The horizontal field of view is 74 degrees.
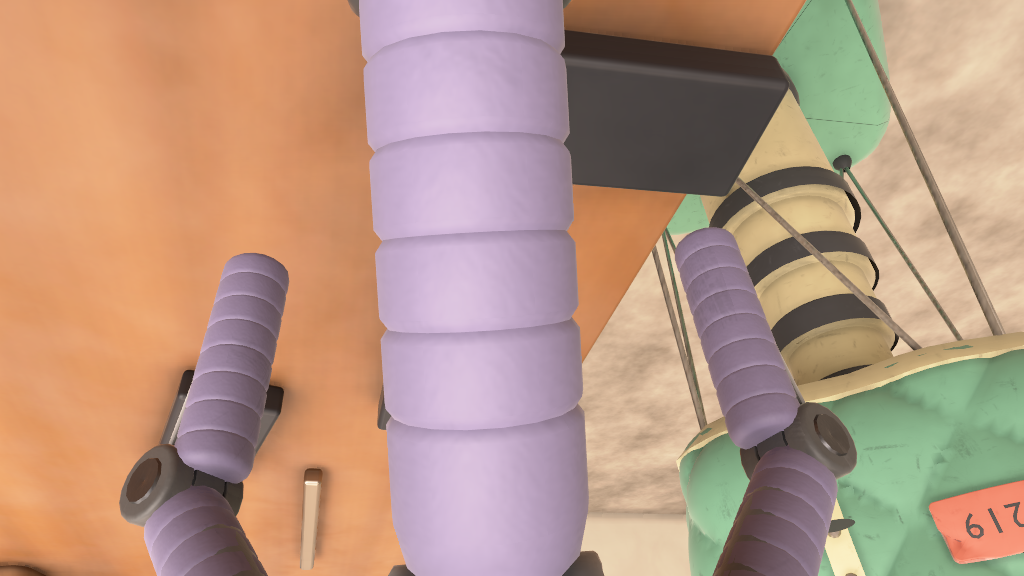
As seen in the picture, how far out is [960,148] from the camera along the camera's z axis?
4.395ft

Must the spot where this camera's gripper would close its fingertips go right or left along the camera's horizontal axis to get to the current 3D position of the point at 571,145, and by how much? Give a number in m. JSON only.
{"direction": "right", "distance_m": 0.020}

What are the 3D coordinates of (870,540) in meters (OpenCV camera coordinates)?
(0.247, 0.174, 0.466)

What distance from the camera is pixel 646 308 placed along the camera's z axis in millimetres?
1694

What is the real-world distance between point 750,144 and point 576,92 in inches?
1.79

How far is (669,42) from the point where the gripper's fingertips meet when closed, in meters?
0.053

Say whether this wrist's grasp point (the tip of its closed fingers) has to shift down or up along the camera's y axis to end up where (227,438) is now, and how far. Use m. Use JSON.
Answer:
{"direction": "down", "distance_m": 0.052}

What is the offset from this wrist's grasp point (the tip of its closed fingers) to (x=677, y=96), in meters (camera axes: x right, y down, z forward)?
(0.043, -0.016, 0.016)

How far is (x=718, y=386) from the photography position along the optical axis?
0.429 feet

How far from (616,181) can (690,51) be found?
34 millimetres

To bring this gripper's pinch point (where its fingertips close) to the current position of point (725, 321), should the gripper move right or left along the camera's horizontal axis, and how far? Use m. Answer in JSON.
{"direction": "right", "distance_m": 0.049}

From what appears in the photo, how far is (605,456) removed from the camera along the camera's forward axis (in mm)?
2381

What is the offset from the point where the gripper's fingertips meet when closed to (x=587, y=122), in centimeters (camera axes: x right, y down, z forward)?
(2.4, -1.1, 2.0)

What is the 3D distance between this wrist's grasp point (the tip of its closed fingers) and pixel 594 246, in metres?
0.079

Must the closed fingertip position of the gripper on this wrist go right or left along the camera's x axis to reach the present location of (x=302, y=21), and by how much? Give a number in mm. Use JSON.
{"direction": "left", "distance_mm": 36}

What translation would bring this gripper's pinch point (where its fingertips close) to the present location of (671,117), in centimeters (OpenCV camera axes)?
(4.2, -1.2, 2.0)

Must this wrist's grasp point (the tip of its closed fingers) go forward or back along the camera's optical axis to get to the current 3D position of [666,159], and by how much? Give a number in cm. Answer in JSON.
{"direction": "forward", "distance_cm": 3.0}

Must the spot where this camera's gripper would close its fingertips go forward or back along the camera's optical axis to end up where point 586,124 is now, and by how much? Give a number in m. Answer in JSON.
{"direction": "forward", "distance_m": 0.020}

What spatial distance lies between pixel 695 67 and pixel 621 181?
0.032 meters

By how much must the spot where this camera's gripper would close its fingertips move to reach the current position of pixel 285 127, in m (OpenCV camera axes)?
(-0.047, -0.012, 0.030)
